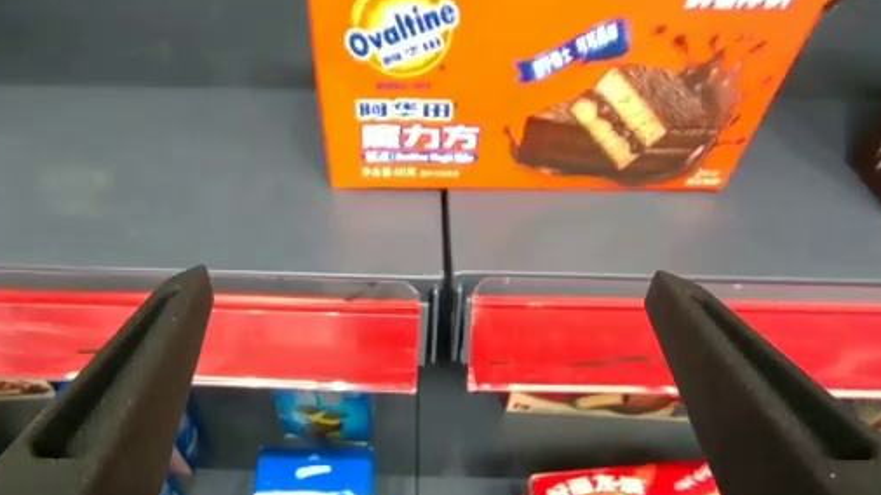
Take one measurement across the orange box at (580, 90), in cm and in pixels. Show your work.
True size: about 19.0 cm
Edges: (319, 90), (775, 90)
Apparent size = 775 - 319 = 456 px
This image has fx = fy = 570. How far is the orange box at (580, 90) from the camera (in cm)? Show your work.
Depth = focal length * true size / apparent size = 570 * 19.0 / 456 = 23.8 cm
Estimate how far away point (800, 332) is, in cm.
24.1
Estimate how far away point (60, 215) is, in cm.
26.3
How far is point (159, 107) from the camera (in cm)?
31.9
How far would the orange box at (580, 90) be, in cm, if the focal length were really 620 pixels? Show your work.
Depth = focal length * true size / apparent size = 620 * 19.0 / 456 = 25.8 cm
